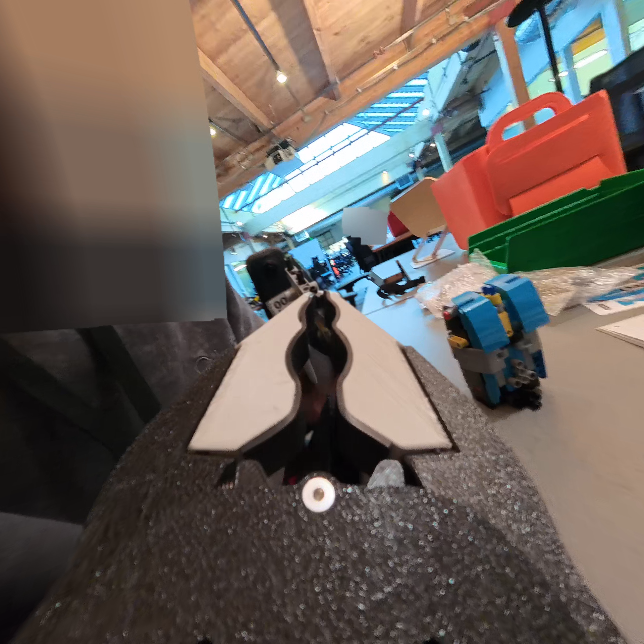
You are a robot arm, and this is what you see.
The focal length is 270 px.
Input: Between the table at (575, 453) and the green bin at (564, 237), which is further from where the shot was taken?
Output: The green bin
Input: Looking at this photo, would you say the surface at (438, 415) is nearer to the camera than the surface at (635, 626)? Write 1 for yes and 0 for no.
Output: 1
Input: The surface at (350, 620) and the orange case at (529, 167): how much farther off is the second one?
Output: Approx. 565 millimeters
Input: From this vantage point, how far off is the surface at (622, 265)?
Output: Approx. 417 millimeters
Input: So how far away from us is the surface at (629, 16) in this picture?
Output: Approx. 3760 millimeters
